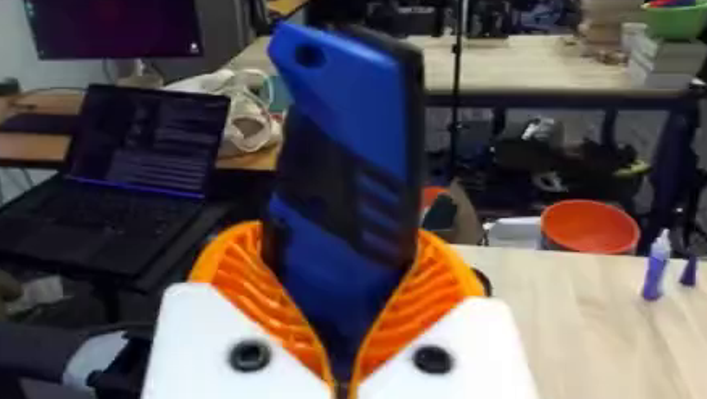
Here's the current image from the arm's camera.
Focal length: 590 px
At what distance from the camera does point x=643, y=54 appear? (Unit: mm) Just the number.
2077
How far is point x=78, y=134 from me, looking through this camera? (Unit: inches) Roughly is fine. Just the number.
43
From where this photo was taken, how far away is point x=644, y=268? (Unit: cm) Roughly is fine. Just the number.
87
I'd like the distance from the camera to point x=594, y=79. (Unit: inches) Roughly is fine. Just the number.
84
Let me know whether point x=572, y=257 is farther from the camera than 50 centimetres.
yes
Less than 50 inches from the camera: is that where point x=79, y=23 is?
no
